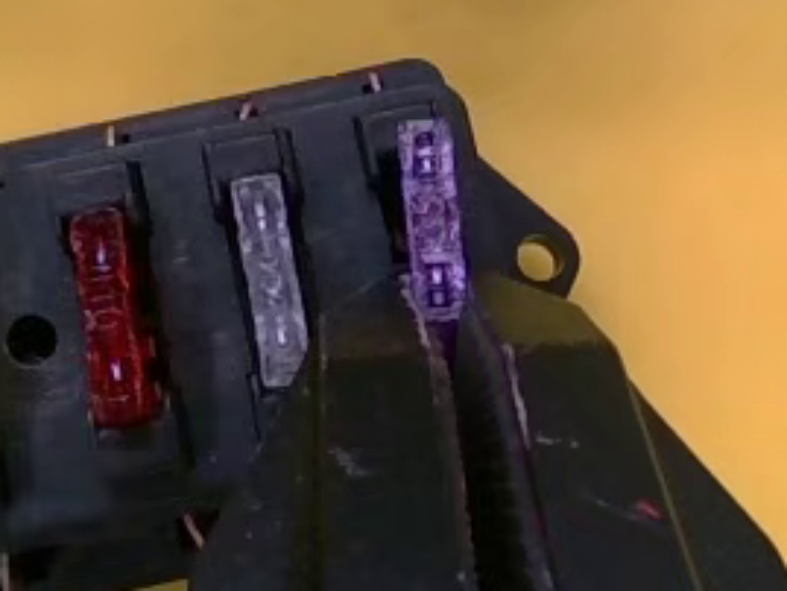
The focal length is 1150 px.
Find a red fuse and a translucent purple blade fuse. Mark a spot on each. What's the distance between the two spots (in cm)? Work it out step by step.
Red fuse: at (124, 393), depth ≈ 11.8 cm
Translucent purple blade fuse: at (282, 334), depth ≈ 11.9 cm
Offset across the image ≈ 1.7 cm
Depth offset = 11.9 - 11.8 = 0.1 cm
Total distance = √(offset across the image² + depth offset²) = √(1.7² + 0.1²) = 1.7 cm
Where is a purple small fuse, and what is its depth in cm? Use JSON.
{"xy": [431, 194], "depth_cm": 11.0}
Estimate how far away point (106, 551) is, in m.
0.13
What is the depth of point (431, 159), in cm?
11.2
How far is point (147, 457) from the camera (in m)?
0.12
